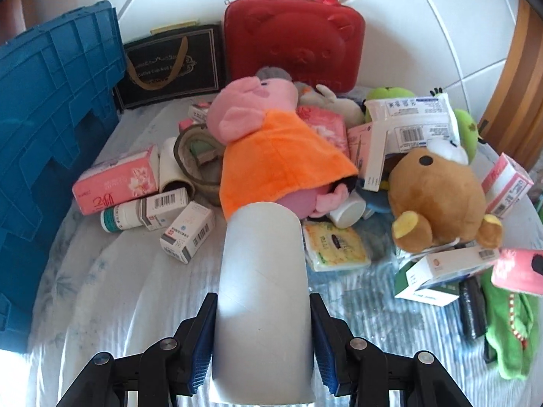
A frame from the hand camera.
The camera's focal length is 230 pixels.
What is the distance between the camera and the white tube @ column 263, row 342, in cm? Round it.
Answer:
8 cm
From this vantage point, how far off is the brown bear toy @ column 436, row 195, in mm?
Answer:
162 mm
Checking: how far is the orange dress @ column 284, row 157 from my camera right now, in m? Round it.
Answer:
0.18 m
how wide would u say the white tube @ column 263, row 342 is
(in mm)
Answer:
42 mm
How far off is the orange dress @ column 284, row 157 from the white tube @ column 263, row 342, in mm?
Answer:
147 mm
